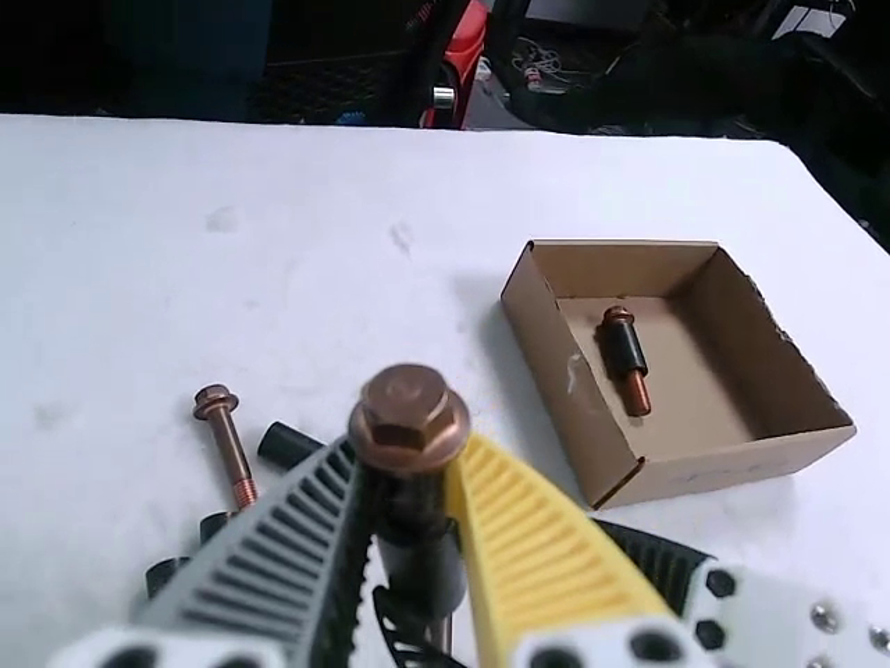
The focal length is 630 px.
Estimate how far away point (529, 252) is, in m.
0.362
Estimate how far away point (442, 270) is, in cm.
40.3
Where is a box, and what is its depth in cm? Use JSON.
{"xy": [556, 375], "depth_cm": 34.2}
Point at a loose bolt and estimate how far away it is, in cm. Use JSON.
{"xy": [223, 439], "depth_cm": 28.1}
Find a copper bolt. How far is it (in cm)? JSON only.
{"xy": [408, 416], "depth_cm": 10.9}
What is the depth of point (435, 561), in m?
0.129
